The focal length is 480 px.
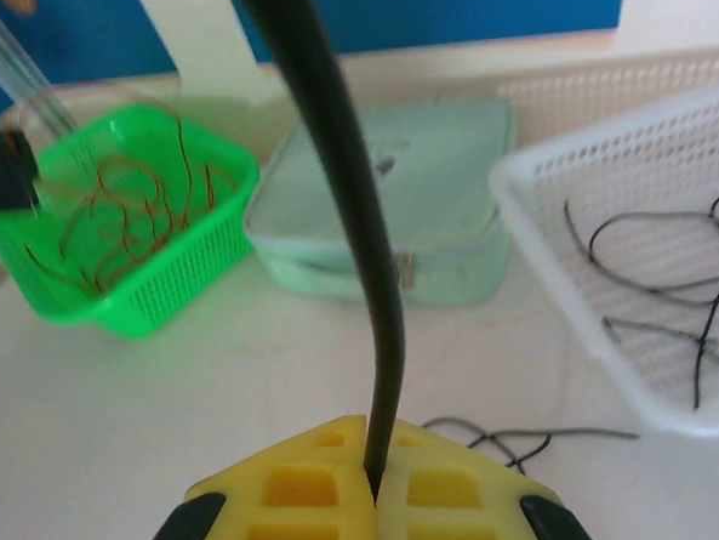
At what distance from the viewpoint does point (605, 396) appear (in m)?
0.366

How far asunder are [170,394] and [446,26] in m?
0.479

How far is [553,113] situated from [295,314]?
37.6cm

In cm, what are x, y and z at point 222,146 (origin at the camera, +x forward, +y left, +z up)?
(56.5, 16.2, 14.6)

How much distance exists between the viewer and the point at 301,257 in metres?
0.452

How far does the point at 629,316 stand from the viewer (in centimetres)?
39.7

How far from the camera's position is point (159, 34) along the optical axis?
61.8cm

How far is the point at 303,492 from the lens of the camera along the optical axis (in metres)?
0.074

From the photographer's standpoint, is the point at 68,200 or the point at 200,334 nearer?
the point at 200,334

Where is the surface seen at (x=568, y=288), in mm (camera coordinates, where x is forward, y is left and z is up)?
(316, -140, -12)

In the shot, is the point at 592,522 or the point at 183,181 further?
the point at 183,181

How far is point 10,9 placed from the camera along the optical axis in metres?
0.653

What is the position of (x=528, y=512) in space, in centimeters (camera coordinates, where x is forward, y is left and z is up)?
(6.0, -2.1, -3.1)

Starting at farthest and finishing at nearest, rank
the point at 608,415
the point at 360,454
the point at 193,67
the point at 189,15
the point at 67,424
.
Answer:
the point at 193,67, the point at 189,15, the point at 67,424, the point at 608,415, the point at 360,454

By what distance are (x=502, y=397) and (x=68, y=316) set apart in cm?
38.8

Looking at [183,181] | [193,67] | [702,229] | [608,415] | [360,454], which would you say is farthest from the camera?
[183,181]

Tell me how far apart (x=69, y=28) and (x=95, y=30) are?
41mm

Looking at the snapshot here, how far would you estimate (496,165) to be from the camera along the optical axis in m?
0.412

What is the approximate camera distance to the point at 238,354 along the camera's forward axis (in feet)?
1.577

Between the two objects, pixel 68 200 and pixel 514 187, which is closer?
pixel 514 187

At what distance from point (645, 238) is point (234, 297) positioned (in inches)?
16.65

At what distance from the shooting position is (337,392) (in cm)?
42.6

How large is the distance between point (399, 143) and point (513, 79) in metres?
0.163
